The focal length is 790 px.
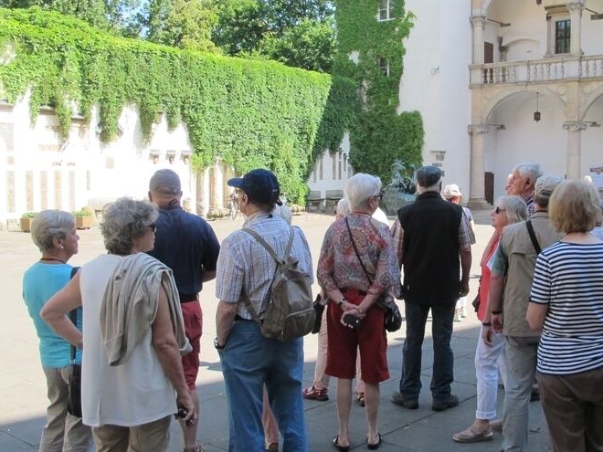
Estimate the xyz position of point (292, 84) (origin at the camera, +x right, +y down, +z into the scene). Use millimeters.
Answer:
(-333, -5699, 31944)

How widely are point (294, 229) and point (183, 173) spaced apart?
974 inches

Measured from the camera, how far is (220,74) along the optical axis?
29123 mm

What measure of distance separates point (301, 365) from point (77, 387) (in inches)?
43.1

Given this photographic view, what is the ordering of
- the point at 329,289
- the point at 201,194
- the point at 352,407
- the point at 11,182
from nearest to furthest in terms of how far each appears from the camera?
the point at 329,289
the point at 352,407
the point at 11,182
the point at 201,194

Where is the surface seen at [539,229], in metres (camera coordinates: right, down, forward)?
(1.36, 0.02, 4.42)

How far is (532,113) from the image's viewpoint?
112 ft

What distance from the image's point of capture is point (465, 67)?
111 feet

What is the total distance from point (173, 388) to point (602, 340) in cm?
193

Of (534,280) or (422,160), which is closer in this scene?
(534,280)

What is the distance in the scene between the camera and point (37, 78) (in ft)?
78.3

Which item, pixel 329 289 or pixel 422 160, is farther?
pixel 422 160

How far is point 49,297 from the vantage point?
4102 mm

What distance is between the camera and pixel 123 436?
350 cm

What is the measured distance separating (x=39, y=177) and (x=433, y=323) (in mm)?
20702

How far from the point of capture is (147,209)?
11.5ft

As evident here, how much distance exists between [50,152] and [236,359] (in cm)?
2204

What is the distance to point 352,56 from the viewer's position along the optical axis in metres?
35.5

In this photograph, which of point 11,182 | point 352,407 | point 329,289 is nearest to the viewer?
point 329,289

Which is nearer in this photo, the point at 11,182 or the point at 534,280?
the point at 534,280

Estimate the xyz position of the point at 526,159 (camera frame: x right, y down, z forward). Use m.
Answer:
(10.01, -2.97, 34.45)

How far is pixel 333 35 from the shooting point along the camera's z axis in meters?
48.0

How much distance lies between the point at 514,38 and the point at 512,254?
32.0 m
